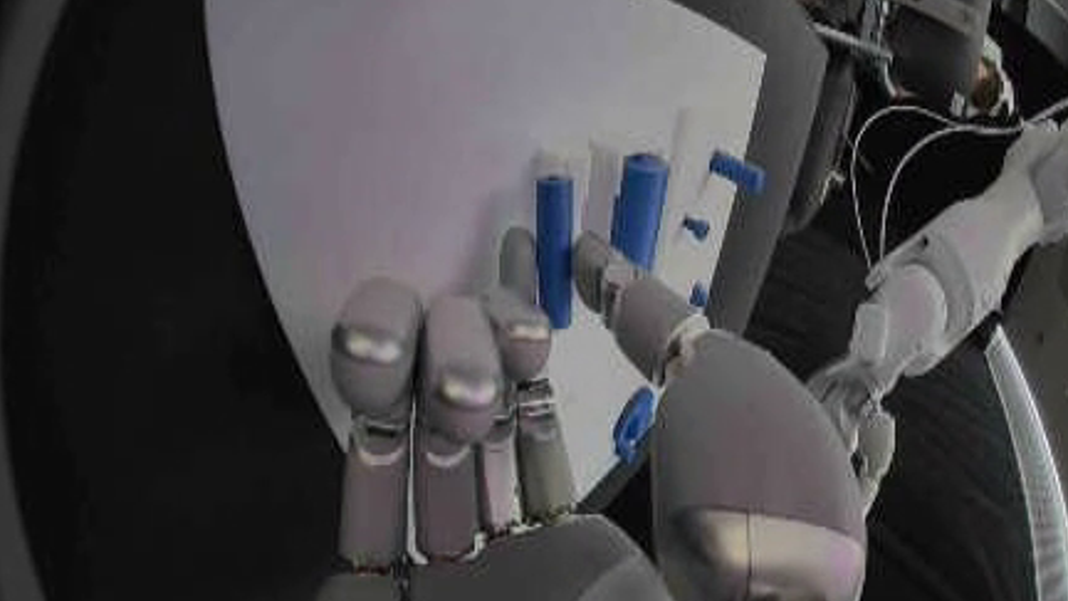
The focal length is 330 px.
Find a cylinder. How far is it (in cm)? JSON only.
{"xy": [639, 208], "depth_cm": 15.8}
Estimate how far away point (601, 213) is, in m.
0.180
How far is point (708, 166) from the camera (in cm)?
24.7
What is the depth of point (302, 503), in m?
0.119
